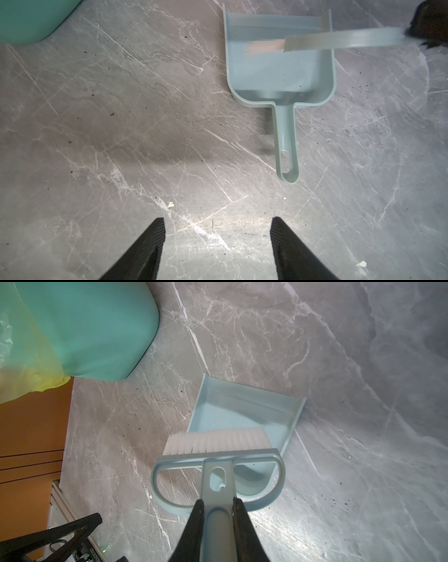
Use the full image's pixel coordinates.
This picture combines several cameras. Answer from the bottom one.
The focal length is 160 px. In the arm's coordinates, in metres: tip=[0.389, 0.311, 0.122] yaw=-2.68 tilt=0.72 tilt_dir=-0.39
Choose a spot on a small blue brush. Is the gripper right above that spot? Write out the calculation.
Small blue brush: at (218, 460)
Going straight down, the gripper lands at: (261, 467)
Offset right in the image ≈ -0.005 m
Offset up in the image ≈ 0.023 m
Image right, in the arm's axes = (cos(yaw), sin(yaw)) = (cos(-2.68), sin(-2.68)) = (-0.895, -0.445)
Image up, in the arm's axes = (-sin(yaw), cos(yaw)) = (0.445, -0.895)
Move = offset right · image right + offset up · image up = -0.005 · (-0.895, -0.445) + 0.023 · (0.445, -0.895) = (0.015, -0.018) m
Target = tip + move = (0.389, 0.311) + (0.015, -0.018) = (0.404, 0.293) m
Distance to move = √(0.015² + (-0.018)²) = 0.023 m
Lined up (within 0.02 m)? 0.023 ≥ 0.02, so no
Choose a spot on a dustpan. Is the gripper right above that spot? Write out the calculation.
Dustpan: at (242, 413)
Going straight down, the gripper lands at: (261, 467)
Offset right in the image ≈ -0.024 m
Offset up in the image ≈ 0.061 m
Image right, in the arm's axes = (cos(yaw), sin(yaw)) = (cos(-2.68), sin(-2.68)) = (-0.895, -0.445)
Image up, in the arm's axes = (-sin(yaw), cos(yaw)) = (0.445, -0.895)
Move = offset right · image right + offset up · image up = -0.024 · (-0.895, -0.445) + 0.061 · (0.445, -0.895) = (0.049, -0.044) m
Target = tip + move = (0.389, 0.311) + (0.049, -0.044) = (0.438, 0.267) m
Distance to move = √(0.049² + (-0.044)²) = 0.066 m
Lined up (within 0.02 m)? 0.066 ≥ 0.02, so no
